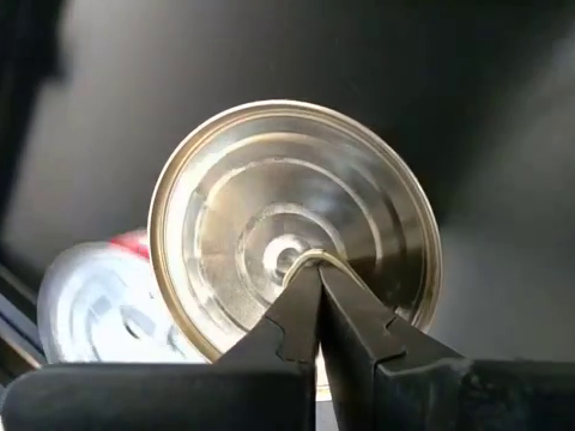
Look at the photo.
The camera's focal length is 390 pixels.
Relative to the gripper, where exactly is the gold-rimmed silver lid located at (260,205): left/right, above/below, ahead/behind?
1.9cm left, 1.7cm up, 2.3cm forward
